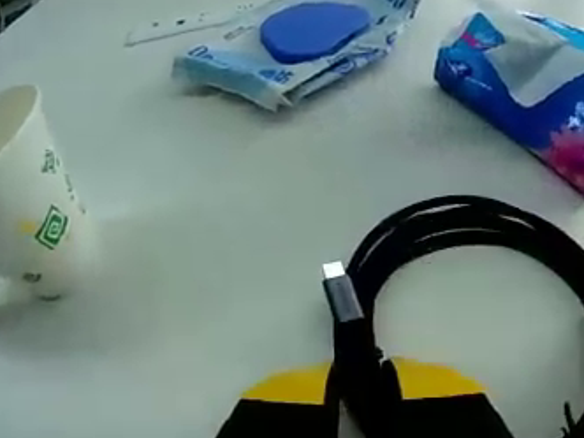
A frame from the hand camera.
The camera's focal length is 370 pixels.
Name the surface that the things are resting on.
A white tabletop
Could you estimate how far the point at 572,294 is from the camera? Answer in cm.
13.6 cm
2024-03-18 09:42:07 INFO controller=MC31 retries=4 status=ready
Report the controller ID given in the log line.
The controller ID is MC31.
Looking at this photo, what's the depth of the white worktop near 343,146? Answer in cm.
21.2 cm
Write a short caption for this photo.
Gripper with a coiled black cable
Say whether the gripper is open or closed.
The gripper looks closed, with its jaws together around the black cable.
What depth would a depth sensor at the camera report for the point at 80,175? Answer in cm.
22.4 cm
